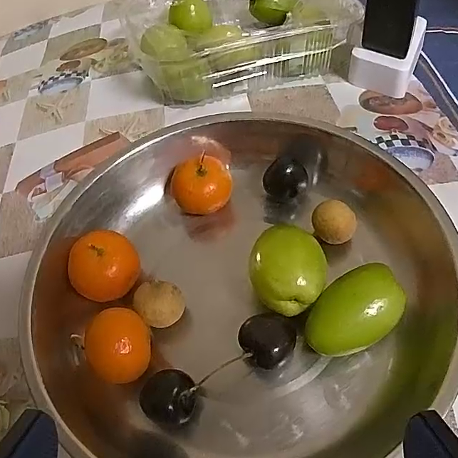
Input: Can u tell how long the green oval fruit at x=362, y=305 is
a: 0.052 m b: 0.029 m
Output: a
Input: The green oval fruit at x=362, y=305 width?
a: 0.034 m b: 0.071 m
Output: a
